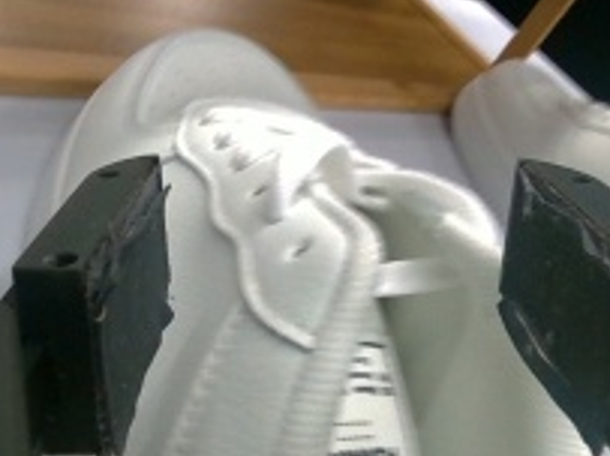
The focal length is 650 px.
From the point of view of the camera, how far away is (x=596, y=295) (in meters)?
0.085

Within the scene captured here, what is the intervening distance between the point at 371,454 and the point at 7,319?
10.3 centimetres

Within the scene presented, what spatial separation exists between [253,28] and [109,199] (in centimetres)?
32.0

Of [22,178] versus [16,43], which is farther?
[16,43]

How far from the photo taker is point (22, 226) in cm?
21.3

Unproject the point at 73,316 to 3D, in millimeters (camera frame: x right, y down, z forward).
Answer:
(-26, 10, 74)

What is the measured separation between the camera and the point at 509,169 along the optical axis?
37.2 centimetres

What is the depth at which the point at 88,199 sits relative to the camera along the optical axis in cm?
9.0

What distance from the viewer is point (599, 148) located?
331 millimetres

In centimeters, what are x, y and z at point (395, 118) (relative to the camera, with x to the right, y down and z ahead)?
(5.6, -6.8, 40.4)

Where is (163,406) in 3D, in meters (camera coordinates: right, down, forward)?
(-0.022, 0.028, 0.102)

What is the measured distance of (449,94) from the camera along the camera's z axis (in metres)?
0.449

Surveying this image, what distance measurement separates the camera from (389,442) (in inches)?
6.04

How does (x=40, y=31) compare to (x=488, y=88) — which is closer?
(x=40, y=31)

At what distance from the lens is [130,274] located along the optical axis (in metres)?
0.087

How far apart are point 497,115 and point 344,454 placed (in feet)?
0.942

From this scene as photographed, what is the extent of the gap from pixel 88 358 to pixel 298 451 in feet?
0.139

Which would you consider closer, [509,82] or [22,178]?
[22,178]

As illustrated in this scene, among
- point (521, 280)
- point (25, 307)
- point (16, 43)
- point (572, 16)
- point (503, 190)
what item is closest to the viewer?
point (25, 307)

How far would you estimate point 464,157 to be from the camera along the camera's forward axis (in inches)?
16.02

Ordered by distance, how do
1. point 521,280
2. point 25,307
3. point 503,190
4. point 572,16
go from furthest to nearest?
point 572,16
point 503,190
point 521,280
point 25,307

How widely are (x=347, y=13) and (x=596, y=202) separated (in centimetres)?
42.1
